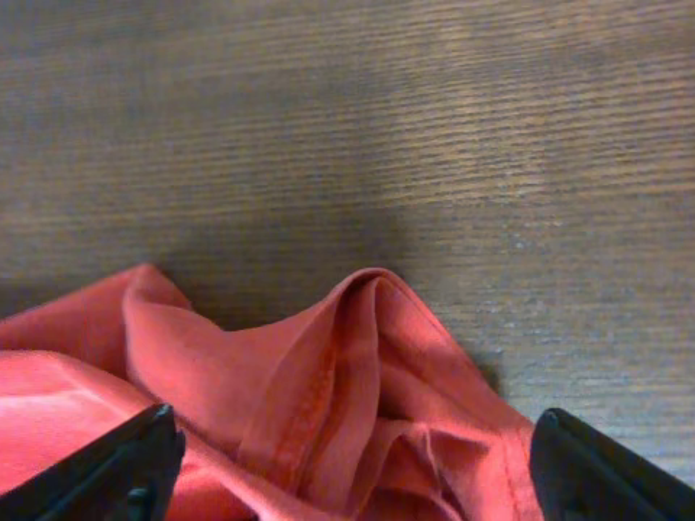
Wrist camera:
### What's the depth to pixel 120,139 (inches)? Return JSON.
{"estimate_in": 6.6}

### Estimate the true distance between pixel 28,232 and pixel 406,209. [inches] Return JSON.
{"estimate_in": 5.3}

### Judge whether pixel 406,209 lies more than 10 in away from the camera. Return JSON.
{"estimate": false}

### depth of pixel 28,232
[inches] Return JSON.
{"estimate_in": 6.7}

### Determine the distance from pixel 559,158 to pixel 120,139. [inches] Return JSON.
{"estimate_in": 5.9}

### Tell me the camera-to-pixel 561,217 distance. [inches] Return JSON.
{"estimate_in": 5.9}

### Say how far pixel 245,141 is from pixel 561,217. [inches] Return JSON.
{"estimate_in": 4.2}

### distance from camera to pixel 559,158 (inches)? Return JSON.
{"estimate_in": 5.9}

